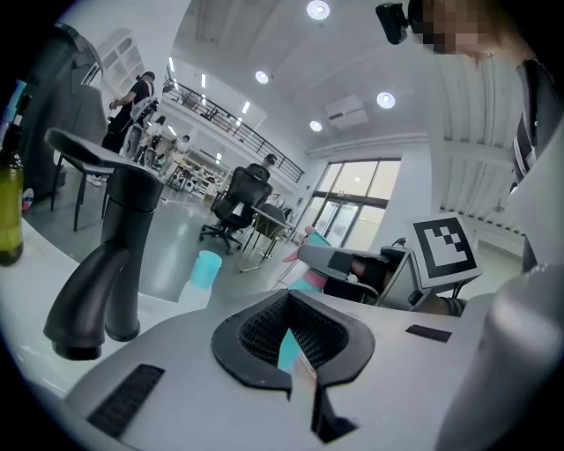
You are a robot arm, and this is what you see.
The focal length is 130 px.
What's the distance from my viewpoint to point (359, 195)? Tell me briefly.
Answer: It's about 420 cm away.
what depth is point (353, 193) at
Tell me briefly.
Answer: It's 439 cm away.
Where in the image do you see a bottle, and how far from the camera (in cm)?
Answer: (306, 284), 17 cm
